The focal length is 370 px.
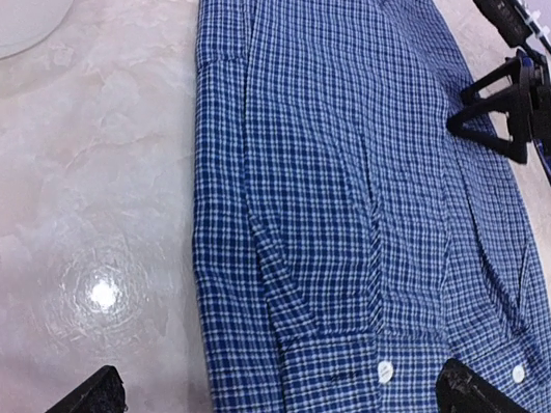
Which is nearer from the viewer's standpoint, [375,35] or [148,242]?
[148,242]

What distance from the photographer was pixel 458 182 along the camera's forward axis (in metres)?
0.278

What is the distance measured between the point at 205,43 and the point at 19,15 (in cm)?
12.9

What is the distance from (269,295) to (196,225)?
5.2 centimetres

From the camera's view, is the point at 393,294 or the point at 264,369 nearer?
the point at 264,369

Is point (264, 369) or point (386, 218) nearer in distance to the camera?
point (264, 369)

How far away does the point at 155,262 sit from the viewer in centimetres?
17.9

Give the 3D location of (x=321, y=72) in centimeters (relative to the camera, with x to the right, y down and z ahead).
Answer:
(3.4, -9.9, 25.7)

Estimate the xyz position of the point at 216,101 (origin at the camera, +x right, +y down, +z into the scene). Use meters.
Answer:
(-0.036, -0.065, 0.218)

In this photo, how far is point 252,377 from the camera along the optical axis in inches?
6.46

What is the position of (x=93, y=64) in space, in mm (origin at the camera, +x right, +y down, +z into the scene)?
(-119, -93, 208)

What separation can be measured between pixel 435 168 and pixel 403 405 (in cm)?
17.5

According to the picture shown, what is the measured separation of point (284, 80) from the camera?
0.800 feet

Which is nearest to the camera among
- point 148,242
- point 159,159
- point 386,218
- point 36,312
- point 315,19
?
point 36,312

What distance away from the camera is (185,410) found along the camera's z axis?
15.6 cm

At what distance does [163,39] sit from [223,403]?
0.233 m

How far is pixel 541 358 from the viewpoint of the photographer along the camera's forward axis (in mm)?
236

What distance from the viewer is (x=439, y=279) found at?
23.3 cm

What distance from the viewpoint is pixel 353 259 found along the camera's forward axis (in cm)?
20.8

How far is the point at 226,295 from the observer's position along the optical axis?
0.178m

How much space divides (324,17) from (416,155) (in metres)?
0.139

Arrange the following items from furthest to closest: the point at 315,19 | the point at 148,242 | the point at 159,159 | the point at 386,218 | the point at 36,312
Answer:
the point at 315,19
the point at 386,218
the point at 159,159
the point at 148,242
the point at 36,312

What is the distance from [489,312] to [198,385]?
218mm
